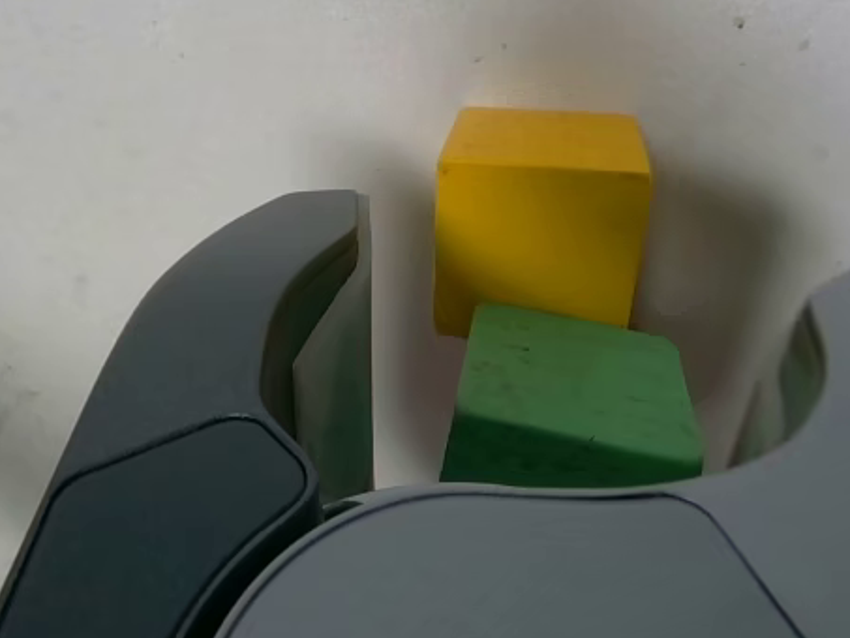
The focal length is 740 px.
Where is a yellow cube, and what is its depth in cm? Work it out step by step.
Pixel: (543, 192)
Edges: (435, 221), (644, 225)
Span in the image = sqrt((644 - 435)^2 + (225 - 221)^2) = 209 px
True span: about 3.9 cm
Distance = focal length * true span / span in the image = 740 * 3.9 / 209 = 13.8 cm
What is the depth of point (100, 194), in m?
0.212
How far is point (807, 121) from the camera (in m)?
0.153
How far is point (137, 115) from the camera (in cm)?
19.6
